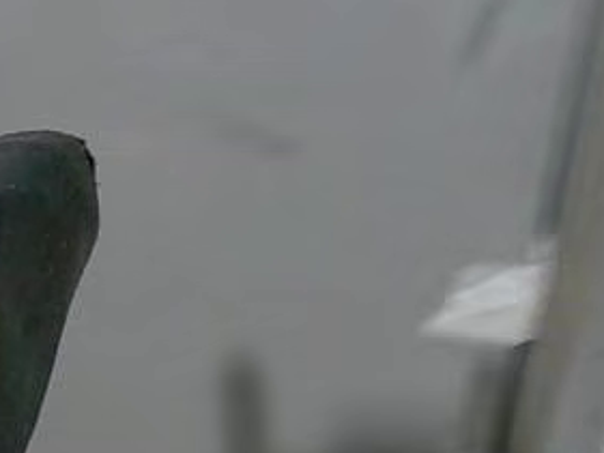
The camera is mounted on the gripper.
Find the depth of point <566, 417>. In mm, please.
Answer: about 337 mm
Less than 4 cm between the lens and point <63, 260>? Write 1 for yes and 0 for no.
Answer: 0
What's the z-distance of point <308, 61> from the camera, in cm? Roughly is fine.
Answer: about 24 cm
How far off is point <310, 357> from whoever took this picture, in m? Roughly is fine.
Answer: about 0.33 m
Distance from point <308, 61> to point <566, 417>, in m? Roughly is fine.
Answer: about 0.18 m
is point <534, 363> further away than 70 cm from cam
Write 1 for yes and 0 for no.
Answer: 0
